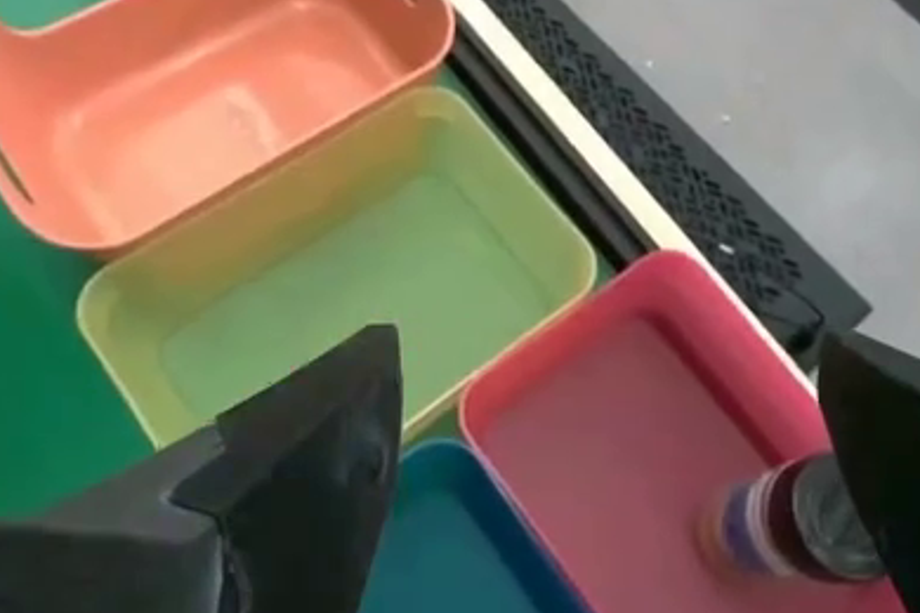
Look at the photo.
wrist view, how much up or down to line the jaws with the pink bin located at column 605, row 390?
[A] up by 151mm [B] down by 151mm
[B]
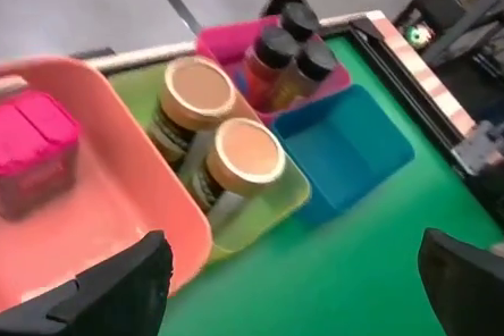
wrist view, how much up or down to line the jaws with the pink box located at column 14, row 137?
up by 3mm
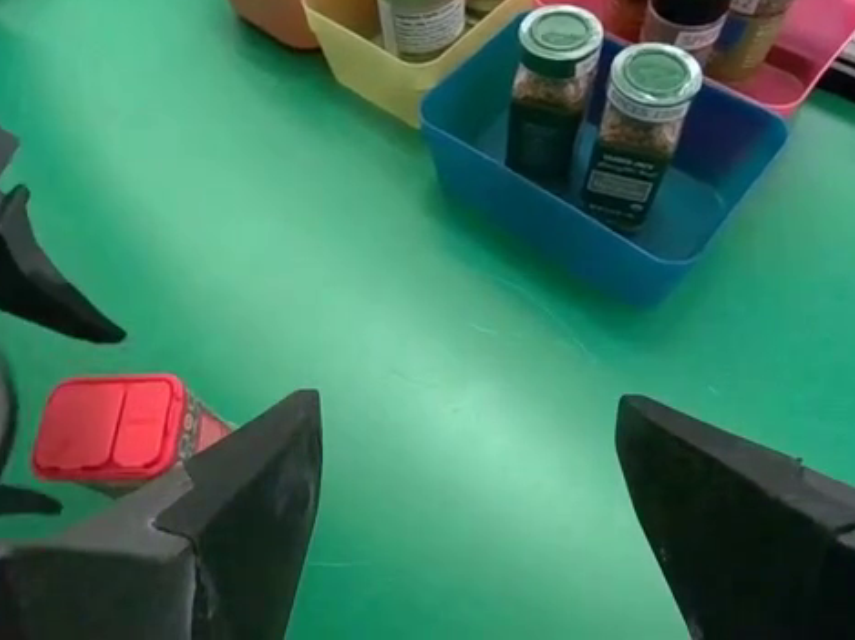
wrist view, how much up or down to line the jaws with the tin located at column 110, row 427?
[A] up by 83mm [B] down by 83mm
[B]
